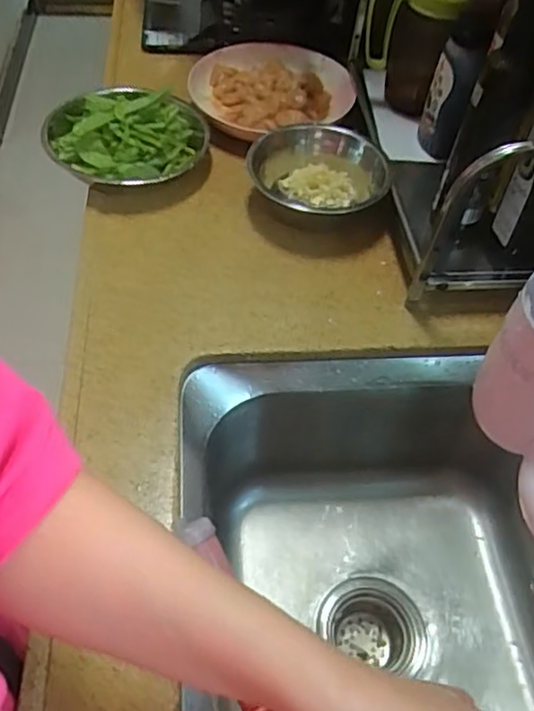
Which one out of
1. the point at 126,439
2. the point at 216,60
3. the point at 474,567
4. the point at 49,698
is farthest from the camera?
the point at 216,60

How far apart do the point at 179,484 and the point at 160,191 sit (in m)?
0.344

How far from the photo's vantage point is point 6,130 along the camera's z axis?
6.286 feet

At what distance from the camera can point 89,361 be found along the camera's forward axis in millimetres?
565

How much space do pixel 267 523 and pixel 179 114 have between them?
1.591 ft

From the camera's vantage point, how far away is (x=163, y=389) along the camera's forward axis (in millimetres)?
553

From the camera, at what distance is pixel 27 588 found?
0.915 ft

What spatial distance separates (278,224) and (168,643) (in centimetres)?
48.7

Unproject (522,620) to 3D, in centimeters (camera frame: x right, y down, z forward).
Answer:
(26.0, 27.0, 65.4)

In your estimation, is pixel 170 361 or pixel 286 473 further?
pixel 286 473

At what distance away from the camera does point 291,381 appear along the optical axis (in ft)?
1.962

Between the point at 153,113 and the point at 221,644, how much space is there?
0.580 m

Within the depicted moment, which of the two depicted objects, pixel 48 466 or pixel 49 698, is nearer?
pixel 48 466

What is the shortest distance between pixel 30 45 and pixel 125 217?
79.05 inches

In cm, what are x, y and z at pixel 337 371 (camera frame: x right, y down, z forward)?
(6.6, 1.5, 60.1)

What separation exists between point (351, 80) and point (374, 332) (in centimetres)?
38.2

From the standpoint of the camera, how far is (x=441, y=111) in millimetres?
685

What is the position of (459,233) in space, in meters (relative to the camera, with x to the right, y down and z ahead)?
(0.199, -0.126, 0.660)

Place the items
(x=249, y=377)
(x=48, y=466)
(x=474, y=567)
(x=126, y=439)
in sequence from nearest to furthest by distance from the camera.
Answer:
1. (x=48, y=466)
2. (x=126, y=439)
3. (x=249, y=377)
4. (x=474, y=567)

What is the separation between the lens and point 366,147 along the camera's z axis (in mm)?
702

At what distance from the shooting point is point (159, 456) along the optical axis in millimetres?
510

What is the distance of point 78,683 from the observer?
40.8 centimetres

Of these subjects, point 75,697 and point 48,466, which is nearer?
point 48,466
